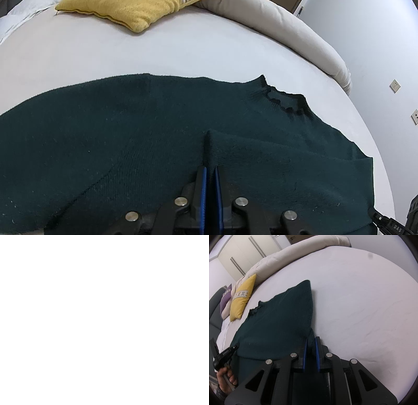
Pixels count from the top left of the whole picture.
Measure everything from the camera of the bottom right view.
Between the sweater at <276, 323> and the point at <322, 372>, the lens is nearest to the point at <322, 372>.
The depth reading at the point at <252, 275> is 50 cm.
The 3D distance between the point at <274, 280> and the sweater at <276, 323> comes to 39 cm.
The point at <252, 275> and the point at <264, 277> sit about 12 cm from each other.
